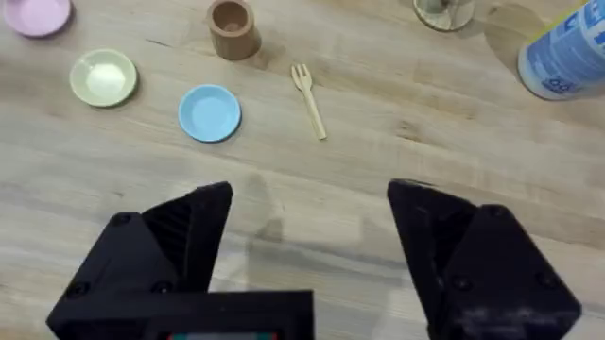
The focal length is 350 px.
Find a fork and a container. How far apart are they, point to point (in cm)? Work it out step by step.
Fork: pixel (306, 86), depth ≈ 48.1 cm
Container: pixel (232, 27), depth ≈ 46.2 cm
Difference across the image ≈ 12.4 cm
Depth difference = 48.1 - 46.2 = 1.9 cm
Distance = √(difference across the image² + depth difference²) = √(12.4² + 1.9²) = 12.5 cm
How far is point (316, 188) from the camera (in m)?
0.46
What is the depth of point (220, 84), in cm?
47.2
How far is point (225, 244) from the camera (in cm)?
42.8
